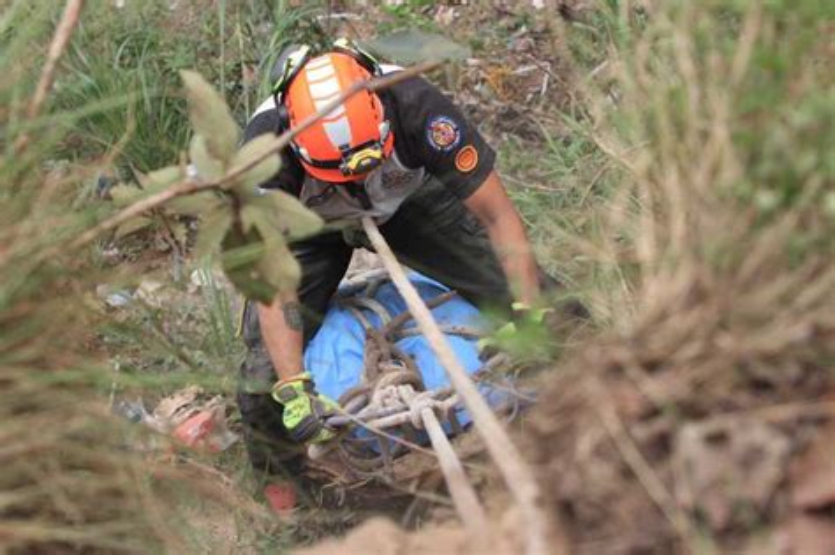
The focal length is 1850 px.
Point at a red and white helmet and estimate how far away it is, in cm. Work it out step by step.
Pixel: (339, 127)
Edges: (317, 57), (356, 180)
Apparent size = √((356 - 317)² + (180 - 57)²) = 129 px
Real size ≈ 26.7 cm
Distance from the camera = focal length · real size / apparent size = 1850 · 26.7 / 129 = 382.9 cm
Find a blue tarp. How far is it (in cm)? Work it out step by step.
Pixel: (349, 340)
Edges: (305, 356), (478, 323)
Apparent size = √((478 - 305)² + (356 - 323)²) = 176 px
Real size ≈ 39.6 cm
Distance from the camera = focal length · real size / apparent size = 1850 · 39.6 / 176 = 416.2 cm
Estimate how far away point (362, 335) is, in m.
4.187
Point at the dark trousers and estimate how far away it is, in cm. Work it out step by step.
Pixel: (323, 268)
Edges: (238, 406), (467, 212)
Apparent size = √((467 - 238)² + (406 - 212)²) = 300 px
Real size ≈ 71.8 cm
Distance from the camera = focal length · real size / apparent size = 1850 · 71.8 / 300 = 442.8 cm
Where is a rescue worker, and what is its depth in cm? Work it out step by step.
Pixel: (386, 185)
Edges: (266, 471), (428, 83)
Apparent size = √((428 - 266)² + (471 - 83)²) = 420 px
Real size ≈ 94.8 cm
Distance from the camera = focal length · real size / apparent size = 1850 · 94.8 / 420 = 417.6 cm
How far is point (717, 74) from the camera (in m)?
2.463
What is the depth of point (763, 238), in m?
2.352
